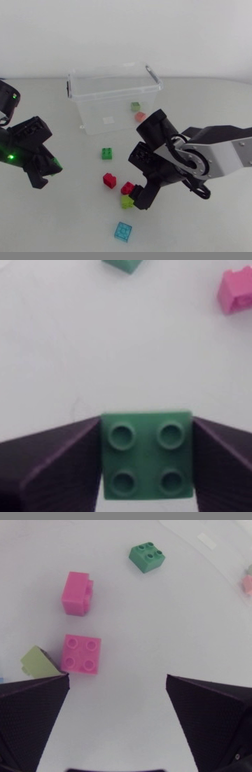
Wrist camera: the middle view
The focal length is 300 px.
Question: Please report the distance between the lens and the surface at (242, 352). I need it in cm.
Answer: 20.9

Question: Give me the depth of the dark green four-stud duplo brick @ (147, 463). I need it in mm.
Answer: 99

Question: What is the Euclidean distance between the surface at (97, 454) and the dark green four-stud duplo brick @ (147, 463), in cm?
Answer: 1.7

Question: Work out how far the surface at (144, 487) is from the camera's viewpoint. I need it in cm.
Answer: 9.9

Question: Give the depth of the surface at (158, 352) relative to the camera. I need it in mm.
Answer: 216

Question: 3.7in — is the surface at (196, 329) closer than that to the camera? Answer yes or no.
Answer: no

